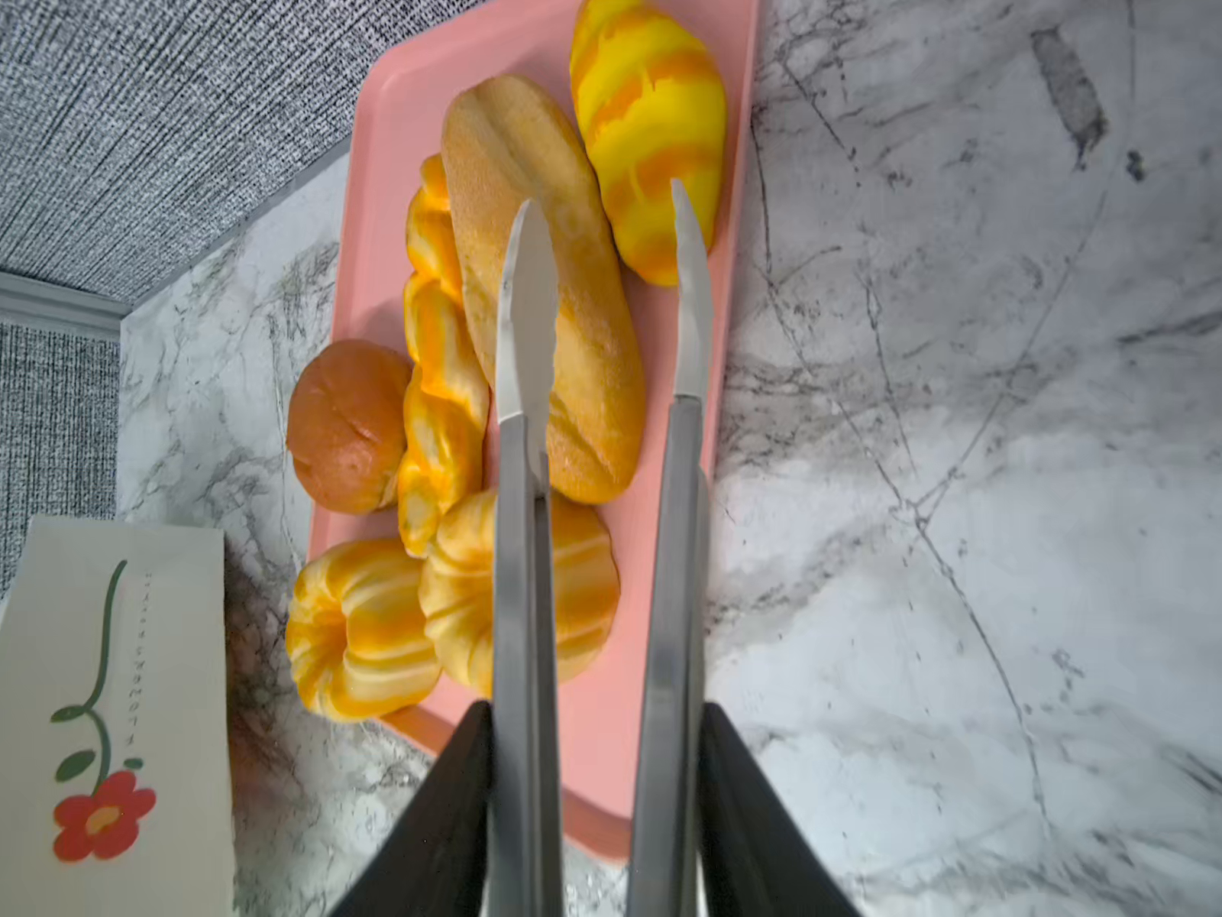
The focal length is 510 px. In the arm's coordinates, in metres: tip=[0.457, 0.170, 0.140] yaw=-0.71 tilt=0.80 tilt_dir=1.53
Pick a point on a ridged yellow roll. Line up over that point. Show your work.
Ridged yellow roll: pixel (650, 103)
Going straight down, the gripper lands at: (595, 734)
Offset right in the image ≈ -0.022 m, after correcting for the viewing angle (in raw pixels, the point is right of the landing spot)
Offset up in the image ≈ 0.180 m
Image right, in the arm's axes = (cos(yaw), sin(yaw)) = (cos(-0.71), sin(-0.71)) = (0.758, -0.652)
Image up, in the arm's axes = (-sin(yaw), cos(yaw)) = (0.652, 0.758)
Move = offset right * image right + offset up * image up = -0.022 * (0.758, -0.652) + 0.180 * (0.652, 0.758) = (0.101, 0.151) m
Goal = tip + move = (0.457, 0.170) + (0.101, 0.151) = (0.558, 0.321) m
Distance to move = sqrt(0.101^2 + 0.151^2) = 0.182 m
Already lined up (within 0.02 m)? 0.182 >= 0.02, so no
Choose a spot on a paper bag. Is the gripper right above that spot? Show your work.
Paper bag: pixel (59, 785)
Going straight down, the gripper lands at: (595, 734)
Offset right in the image ≈ -0.330 m
Offset up in the image ≈ -0.092 m
Image right, in the arm's axes = (cos(yaw), sin(yaw)) = (cos(-0.71), sin(-0.71)) = (0.758, -0.652)
Image up, in the arm's axes = (-sin(yaw), cos(yaw)) = (0.652, 0.758)
Move = offset right * image right + offset up * image up = -0.330 * (0.758, -0.652) + (-0.092) * (0.652, 0.758) = (-0.310, 0.145) m
Goal = tip + move = (0.457, 0.170) + (-0.310, 0.145) = (0.147, 0.315) m
Distance to move = sqrt((-0.310)^2 + 0.145^2) = 0.342 m
Lined up (within 0.02 m)? 0.342 >= 0.02, so no
